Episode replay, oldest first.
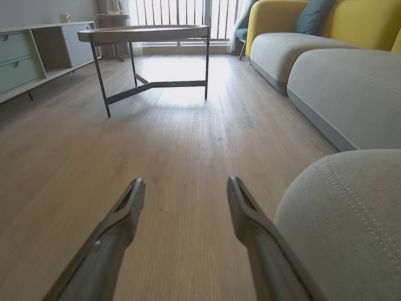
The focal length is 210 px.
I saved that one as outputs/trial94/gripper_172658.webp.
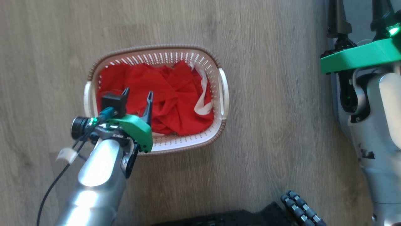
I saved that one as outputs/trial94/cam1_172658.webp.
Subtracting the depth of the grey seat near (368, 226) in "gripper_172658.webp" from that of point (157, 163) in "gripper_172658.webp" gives 63.9 cm.
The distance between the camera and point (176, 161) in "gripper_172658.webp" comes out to 87.1 cm.
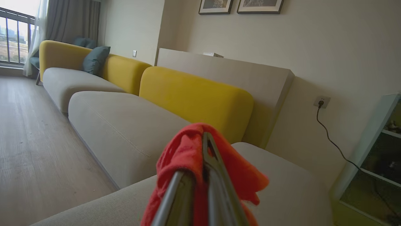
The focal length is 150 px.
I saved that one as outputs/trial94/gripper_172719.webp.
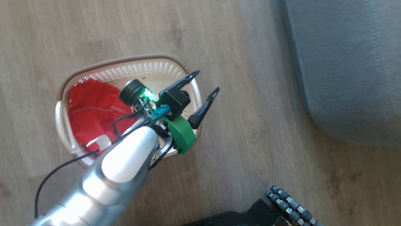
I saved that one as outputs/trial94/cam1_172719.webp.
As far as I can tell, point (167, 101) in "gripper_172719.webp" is 125.9 cm from the camera.
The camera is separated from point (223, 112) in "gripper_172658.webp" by 129.2 cm.
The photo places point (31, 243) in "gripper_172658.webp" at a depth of 54.5 cm.
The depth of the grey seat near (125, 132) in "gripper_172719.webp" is 70.0 cm.
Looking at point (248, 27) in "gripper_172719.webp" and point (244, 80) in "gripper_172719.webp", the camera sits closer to point (244, 80) in "gripper_172719.webp".
